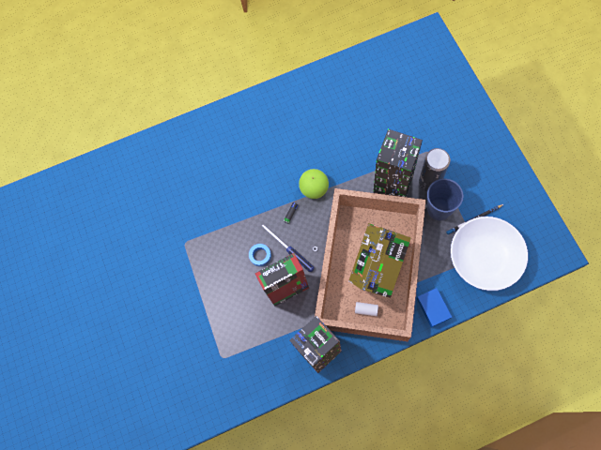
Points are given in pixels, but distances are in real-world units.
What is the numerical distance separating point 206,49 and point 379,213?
1466 mm

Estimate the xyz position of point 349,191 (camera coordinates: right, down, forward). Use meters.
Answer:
(0.108, -0.073, 1.313)

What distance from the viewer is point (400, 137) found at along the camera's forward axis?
119.7 centimetres

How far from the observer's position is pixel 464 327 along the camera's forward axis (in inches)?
82.03

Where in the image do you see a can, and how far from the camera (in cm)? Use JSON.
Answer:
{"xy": [434, 167], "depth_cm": 125.2}

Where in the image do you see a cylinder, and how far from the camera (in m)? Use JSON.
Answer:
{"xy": [366, 308], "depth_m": 1.279}

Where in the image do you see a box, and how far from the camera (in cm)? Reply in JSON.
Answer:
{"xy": [283, 279], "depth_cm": 116.0}

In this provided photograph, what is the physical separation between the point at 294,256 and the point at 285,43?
5.109ft

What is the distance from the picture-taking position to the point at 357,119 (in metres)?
1.449

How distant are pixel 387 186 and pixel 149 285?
0.574 m

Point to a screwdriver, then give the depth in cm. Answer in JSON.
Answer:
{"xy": [291, 249], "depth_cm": 134.5}

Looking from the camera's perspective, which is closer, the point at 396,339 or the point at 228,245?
the point at 396,339

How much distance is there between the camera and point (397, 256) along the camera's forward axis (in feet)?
3.887

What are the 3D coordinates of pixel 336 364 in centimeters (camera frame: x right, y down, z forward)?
(7.7, 29.7, 127.6)

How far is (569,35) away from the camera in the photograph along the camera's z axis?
7.898ft

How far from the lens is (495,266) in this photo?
1307 mm

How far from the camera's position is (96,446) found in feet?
4.155

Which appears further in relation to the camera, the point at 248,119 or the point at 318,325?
the point at 248,119

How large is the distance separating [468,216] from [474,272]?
0.133 metres

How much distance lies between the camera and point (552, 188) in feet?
7.259

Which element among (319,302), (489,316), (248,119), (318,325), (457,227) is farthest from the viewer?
(489,316)
